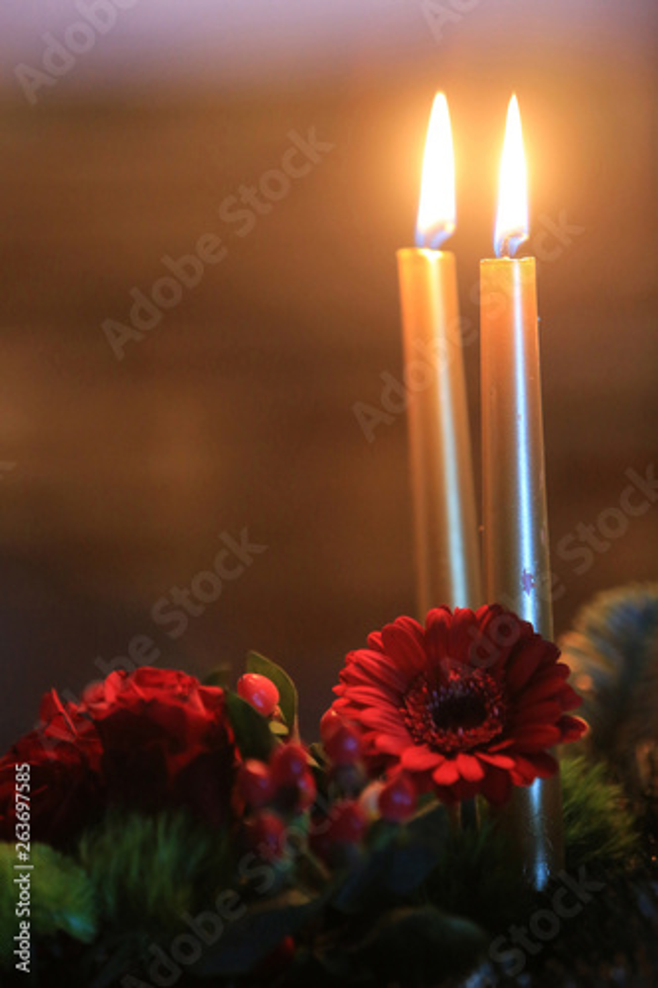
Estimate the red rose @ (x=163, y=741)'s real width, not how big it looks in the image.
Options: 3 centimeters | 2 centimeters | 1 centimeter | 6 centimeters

6 centimeters

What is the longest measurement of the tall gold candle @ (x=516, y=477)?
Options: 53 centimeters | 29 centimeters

29 centimeters

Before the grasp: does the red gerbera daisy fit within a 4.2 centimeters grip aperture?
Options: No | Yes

No

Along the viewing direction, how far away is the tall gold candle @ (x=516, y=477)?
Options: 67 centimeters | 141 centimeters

67 centimeters

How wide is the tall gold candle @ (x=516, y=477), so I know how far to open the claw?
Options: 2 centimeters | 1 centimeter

2 centimeters

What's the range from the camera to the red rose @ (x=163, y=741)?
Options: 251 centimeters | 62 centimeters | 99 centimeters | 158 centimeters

62 centimeters

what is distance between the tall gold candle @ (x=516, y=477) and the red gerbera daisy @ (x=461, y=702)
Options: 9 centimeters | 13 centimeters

9 centimeters

